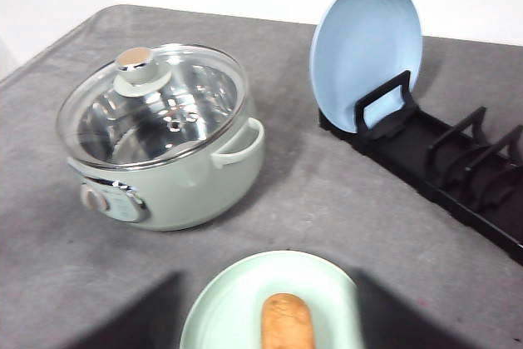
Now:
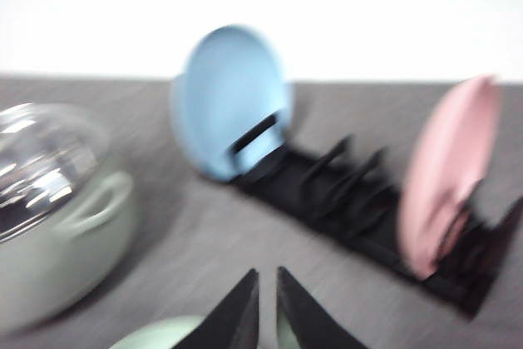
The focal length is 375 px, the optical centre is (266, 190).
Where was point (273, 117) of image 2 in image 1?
[406, 77]
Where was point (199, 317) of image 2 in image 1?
[313, 253]
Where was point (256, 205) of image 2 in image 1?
[372, 162]
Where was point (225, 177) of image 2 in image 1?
[347, 131]
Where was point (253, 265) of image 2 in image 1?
[364, 218]
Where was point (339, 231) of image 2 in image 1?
[458, 201]
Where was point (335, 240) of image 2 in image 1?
[452, 209]
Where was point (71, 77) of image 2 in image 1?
[202, 13]
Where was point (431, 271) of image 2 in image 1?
out of view
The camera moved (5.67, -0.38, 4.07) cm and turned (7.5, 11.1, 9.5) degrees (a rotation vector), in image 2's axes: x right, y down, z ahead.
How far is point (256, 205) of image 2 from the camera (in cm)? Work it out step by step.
Same point in image 1: (372, 162)
Lens distortion: small
Without the rotation = (372, 162) rotated by (-7.5, -11.1, -9.5) degrees = (295, 201)
Disparity in x = 295 - 256 = 39 px
Pixels from centre = 295 - 266 = 29 px
Depth = (focal length * move right - pixels from centre * move ahead) / disparity = (375 * 5.67 - 29 * 4.07) / 39 = (2126.25 - 118.03) / 39 = 2008.22 / 39 = 51.5 cm
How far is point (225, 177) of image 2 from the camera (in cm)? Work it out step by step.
Same point in image 1: (347, 131)
Lens distortion: small
Without the rotation = (347, 131) rotated by (-7.5, -11.1, -9.5) degrees = (266, 175)
Disparity in x = 266 - 225 = 41 px
Pixels from centre = 266 - 266 = 0 px
Depth = (focal length * move right - pixels from centre * move ahead) / disparity = (375 * 5.67 - 0 * 4.07) / 41 = (2126.25 - 0) / 41 = 2126.25 / 41 = 51.9 cm
